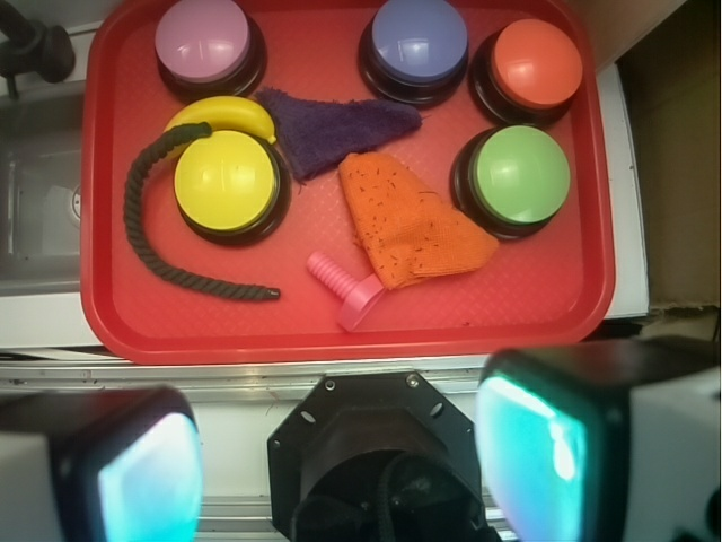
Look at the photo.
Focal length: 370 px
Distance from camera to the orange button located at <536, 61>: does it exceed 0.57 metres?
no
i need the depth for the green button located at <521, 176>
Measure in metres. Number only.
0.261
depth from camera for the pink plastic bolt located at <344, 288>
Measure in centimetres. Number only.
26.6
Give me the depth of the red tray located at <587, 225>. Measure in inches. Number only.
11.5
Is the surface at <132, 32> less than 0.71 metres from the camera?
yes
